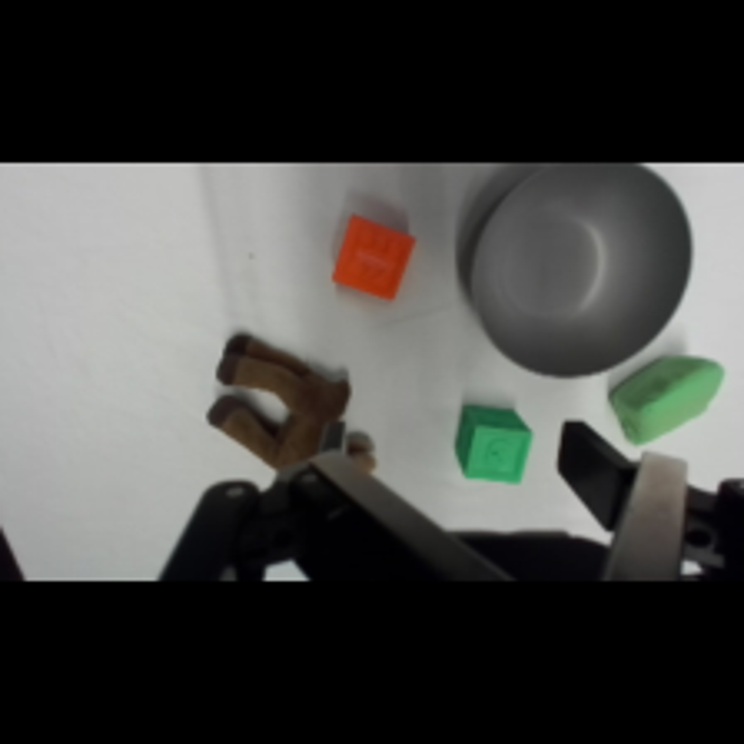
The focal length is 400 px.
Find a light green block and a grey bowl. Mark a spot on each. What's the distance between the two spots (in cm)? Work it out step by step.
Light green block: at (669, 396), depth ≈ 35.9 cm
Grey bowl: at (572, 267), depth ≈ 37.8 cm
Offset in the image plane ≈ 14.3 cm
Depth offset = 37.8 − 35.9 = 1.9 cm
Total distance = √(offset in the image plane² + depth offset²) = √(14.3² + 1.9²) = 14.4 cm
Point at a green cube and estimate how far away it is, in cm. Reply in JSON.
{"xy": [493, 443], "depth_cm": 38.3}
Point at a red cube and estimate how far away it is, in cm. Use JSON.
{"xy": [373, 254], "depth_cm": 33.2}
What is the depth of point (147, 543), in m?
0.48
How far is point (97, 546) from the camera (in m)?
0.48
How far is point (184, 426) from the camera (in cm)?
43.3
